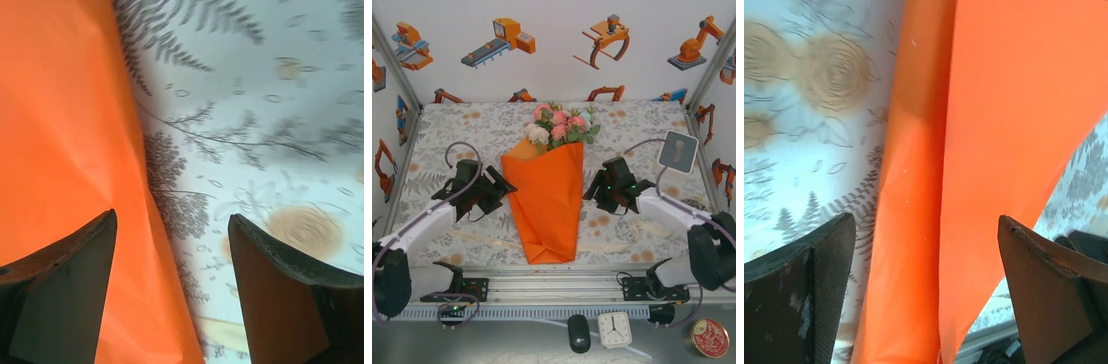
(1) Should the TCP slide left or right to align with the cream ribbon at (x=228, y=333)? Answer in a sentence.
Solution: The cream ribbon at (x=228, y=333) is positioned to the gripper's right.
